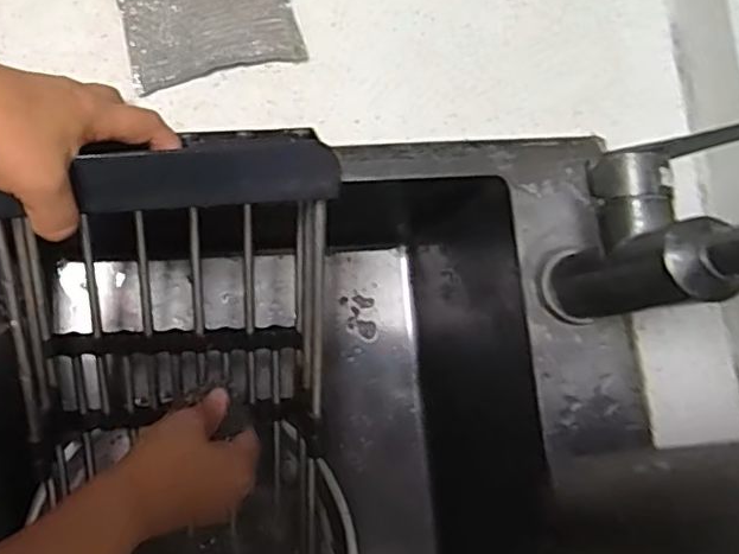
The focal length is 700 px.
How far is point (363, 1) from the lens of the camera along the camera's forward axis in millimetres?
462

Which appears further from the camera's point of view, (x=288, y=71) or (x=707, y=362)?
(x=707, y=362)

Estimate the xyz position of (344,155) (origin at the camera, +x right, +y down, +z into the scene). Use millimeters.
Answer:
(-17, -79, 452)

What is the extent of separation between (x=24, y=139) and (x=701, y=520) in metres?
0.28

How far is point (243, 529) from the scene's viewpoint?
1.847ft

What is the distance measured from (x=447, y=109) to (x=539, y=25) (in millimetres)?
91

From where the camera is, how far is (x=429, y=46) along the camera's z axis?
47.1cm

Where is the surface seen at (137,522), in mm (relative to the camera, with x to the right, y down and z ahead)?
(-129, 135, 383)

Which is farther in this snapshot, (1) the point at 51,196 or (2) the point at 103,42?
(2) the point at 103,42

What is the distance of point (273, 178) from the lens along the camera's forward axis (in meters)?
0.35

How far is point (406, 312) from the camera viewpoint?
666 millimetres

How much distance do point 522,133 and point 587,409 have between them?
0.588 ft

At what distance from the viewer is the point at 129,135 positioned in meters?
0.35

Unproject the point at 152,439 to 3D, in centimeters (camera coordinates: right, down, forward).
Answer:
(-13.2, 9.8, 41.7)

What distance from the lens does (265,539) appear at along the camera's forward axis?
1.846 ft

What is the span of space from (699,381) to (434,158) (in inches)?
8.40

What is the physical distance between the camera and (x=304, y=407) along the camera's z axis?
45.3 cm

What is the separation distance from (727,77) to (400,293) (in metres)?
0.30

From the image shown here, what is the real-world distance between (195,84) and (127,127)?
98 mm

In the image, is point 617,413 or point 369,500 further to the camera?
point 369,500

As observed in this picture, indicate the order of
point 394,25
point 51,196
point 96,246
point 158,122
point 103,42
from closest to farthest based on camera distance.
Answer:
1. point 51,196
2. point 158,122
3. point 103,42
4. point 394,25
5. point 96,246

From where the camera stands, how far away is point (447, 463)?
0.68 m

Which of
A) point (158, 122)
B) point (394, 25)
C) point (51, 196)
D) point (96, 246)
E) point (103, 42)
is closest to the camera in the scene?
point (51, 196)
